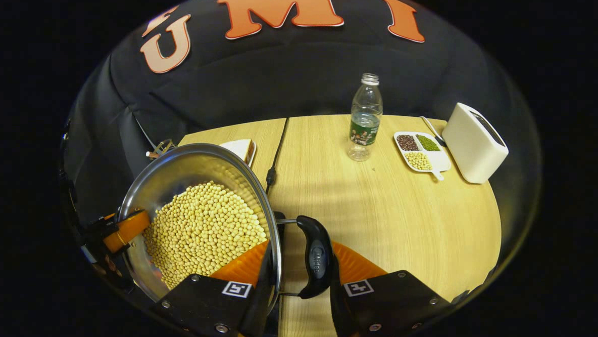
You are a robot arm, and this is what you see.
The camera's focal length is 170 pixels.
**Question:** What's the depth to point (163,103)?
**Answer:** 53.4 cm.

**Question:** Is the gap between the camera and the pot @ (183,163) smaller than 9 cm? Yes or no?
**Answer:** No.

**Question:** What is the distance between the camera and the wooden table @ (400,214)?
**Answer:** 27.3 cm.

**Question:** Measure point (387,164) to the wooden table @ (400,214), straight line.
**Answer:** 14.2 cm.

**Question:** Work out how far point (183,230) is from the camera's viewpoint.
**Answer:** 16.7 cm.

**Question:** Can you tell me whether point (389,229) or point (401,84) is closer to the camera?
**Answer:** Point (389,229).

